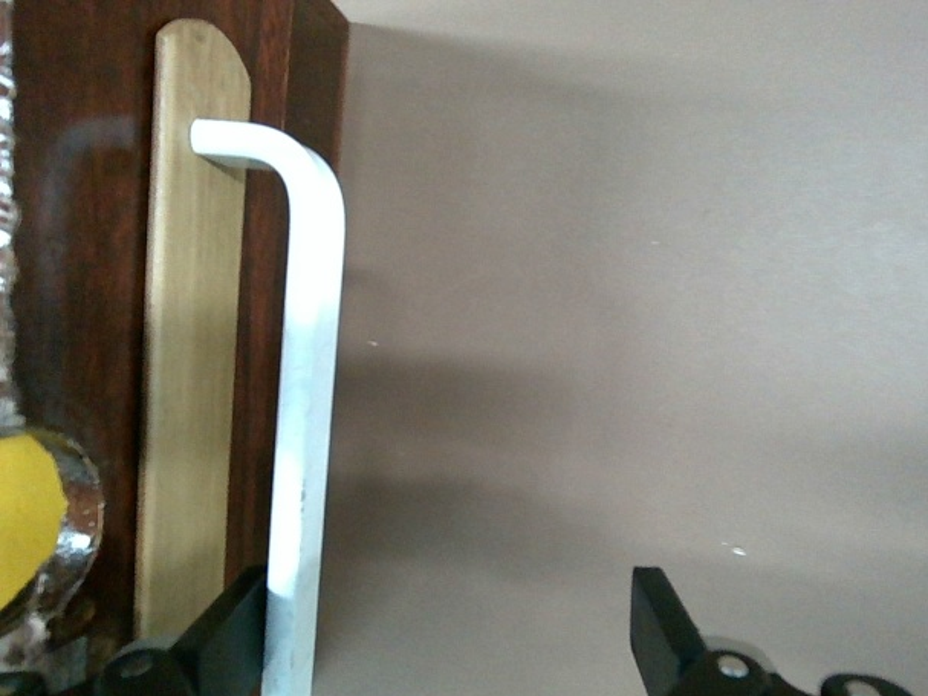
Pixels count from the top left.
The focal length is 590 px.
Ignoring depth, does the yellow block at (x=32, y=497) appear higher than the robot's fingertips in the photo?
yes
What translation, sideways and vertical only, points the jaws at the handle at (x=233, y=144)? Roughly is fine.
5 centimetres to the left and 12 centimetres up
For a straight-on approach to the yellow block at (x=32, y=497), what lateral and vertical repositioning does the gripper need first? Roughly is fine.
8 centimetres to the left and 4 centimetres up
